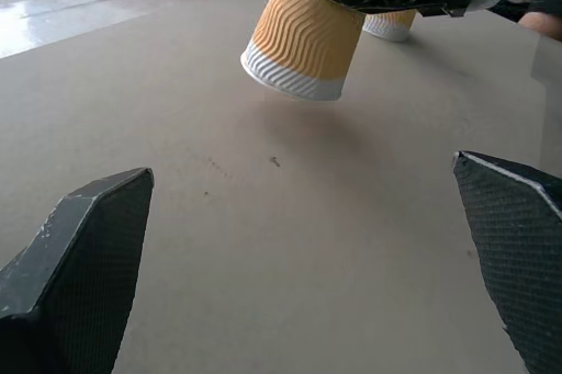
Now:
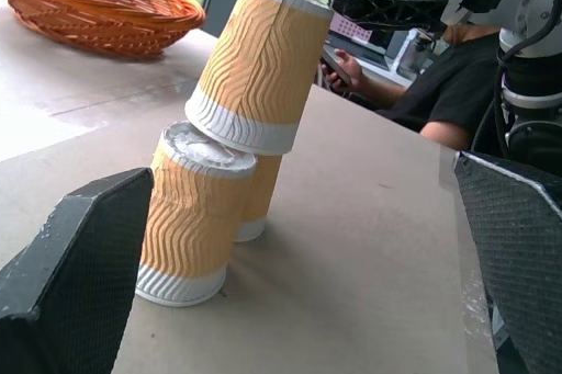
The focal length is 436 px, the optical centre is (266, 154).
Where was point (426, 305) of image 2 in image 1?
hidden
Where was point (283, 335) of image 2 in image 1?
[334, 204]
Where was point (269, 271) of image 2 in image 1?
[326, 147]
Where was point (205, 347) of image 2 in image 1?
[255, 207]
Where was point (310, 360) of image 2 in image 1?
[358, 228]
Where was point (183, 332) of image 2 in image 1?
[235, 193]
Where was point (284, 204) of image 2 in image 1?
[349, 86]
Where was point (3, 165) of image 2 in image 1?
[72, 40]
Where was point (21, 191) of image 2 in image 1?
[88, 64]
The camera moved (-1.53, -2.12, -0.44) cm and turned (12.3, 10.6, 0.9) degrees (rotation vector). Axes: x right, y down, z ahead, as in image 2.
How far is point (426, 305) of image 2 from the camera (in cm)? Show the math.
Same point in image 1: hidden, so can't triangulate
Depth: about 31.2 cm
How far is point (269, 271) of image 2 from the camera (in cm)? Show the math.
Same point in image 1: (326, 147)
Lens distortion: small
Without the rotation = (326, 147) rotated by (-12.3, -10.6, -0.9) degrees = (246, 241)
Shift in y = 241 - 271 = -30 px
Pixels from centre = 241 - 154 = 87 px
Depth = (focal length * move down - pixels from centre * move ahead) / shift = (436 * (-2.12) - 87 * (-0.44)) / (-30) = (-924.32 - (-38.28)) / (-30) = -886.04 / (-30) = 29.5 cm
